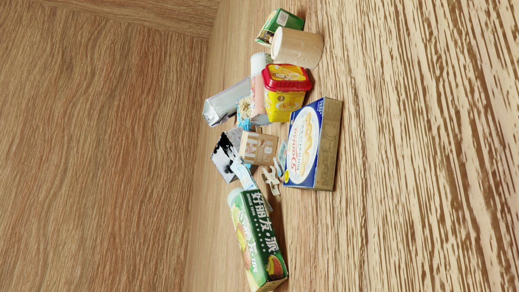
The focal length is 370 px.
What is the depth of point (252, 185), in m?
1.042
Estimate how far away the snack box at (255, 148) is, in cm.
111.6
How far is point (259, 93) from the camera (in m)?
1.043
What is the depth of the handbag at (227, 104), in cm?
138.9
